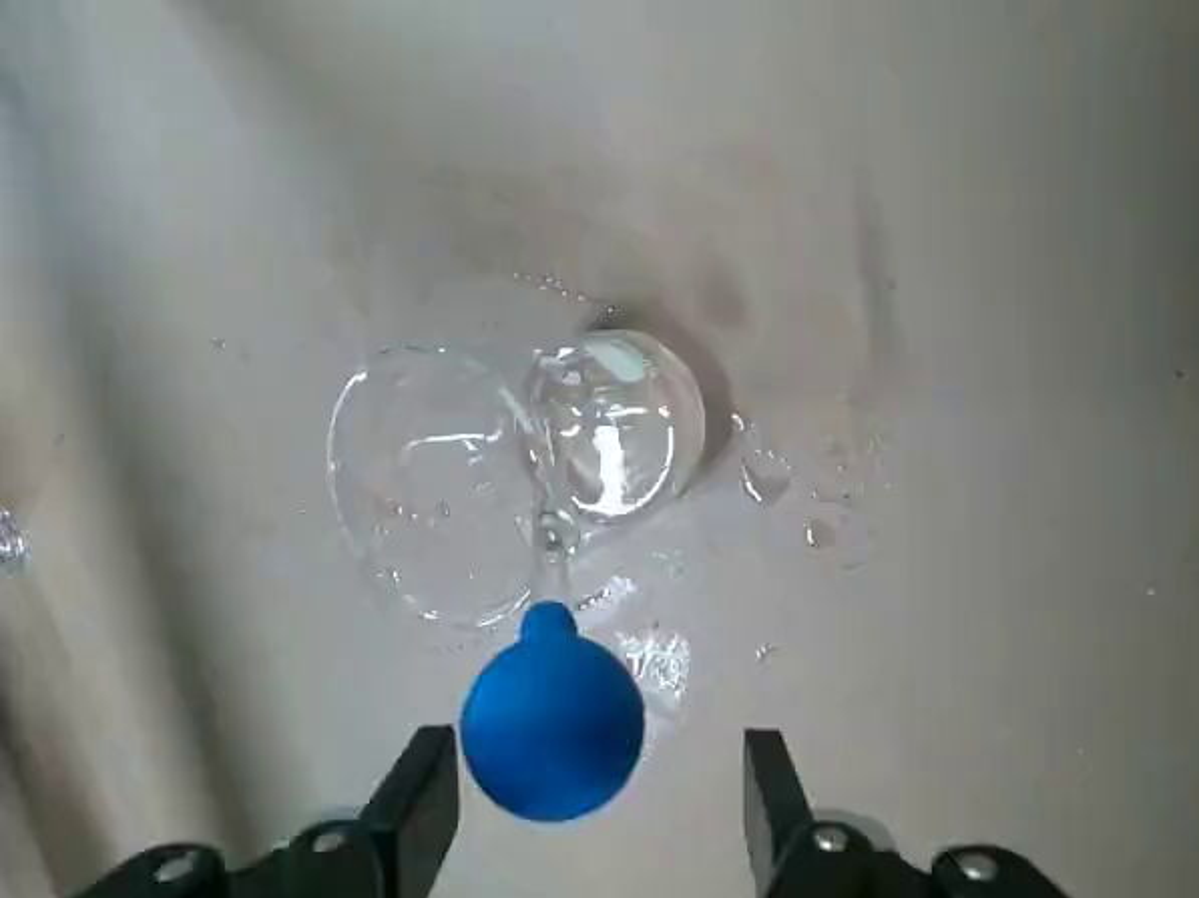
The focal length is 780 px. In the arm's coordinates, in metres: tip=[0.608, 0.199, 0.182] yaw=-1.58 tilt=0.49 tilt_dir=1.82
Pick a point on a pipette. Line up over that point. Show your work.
Pipette: pixel (551, 710)
Where the gripper would land: (602, 758)
Gap right in the picture ≈ 0.002 m
Gap up in the picture ≈ 0.020 m
Picture right, in the arm's axes = (cos(yaw), sin(yaw)) = (cos(-1.58), sin(-1.58)) = (-0.009, -1.000)
Picture up, in the arm's axes = (-sin(yaw), cos(yaw)) = (1.000, -0.009)
Move = gap right × picture right + gap up × picture up = 0.002 × (-0.009, -1.000) + 0.020 × (1.000, -0.009) = (0.020, -0.002) m
Goal = tip + move = (0.608, 0.199) + (0.020, -0.002) = (0.628, 0.197) m
Distance to move = √(0.020² + (-0.002)²) = 0.02010 m
Lined up to begin with (within 0.02 m)? 0.02010 ≥ 0.02, so no
